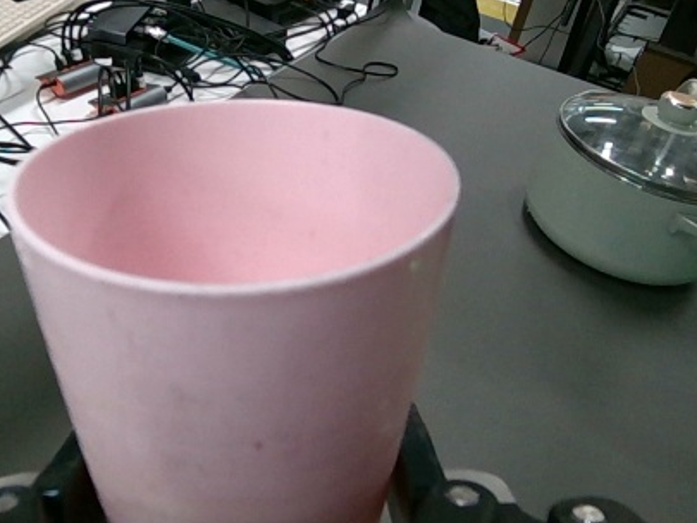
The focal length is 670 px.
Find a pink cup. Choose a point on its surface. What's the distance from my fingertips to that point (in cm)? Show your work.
Where the fingertips would meet: pixel (254, 462), depth ~ 16.4 cm
Pink cup: pixel (231, 262), depth ~ 14.7 cm
Forward = object depth - fingertip depth = 14.7 - 16.4 = -1.7 cm
Right of the fingertips ~ -0.4 cm
Down from the fingertips ~ -5.1 cm
Total distance = sqrt(forward**2 + right**2 + down**2) = sqrt((-1.7)**2 + (-0.4)**2 + (-5.1)**2) = 5.4 cm
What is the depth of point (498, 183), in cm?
91.3
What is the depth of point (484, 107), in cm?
109.1
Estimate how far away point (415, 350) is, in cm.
10.0
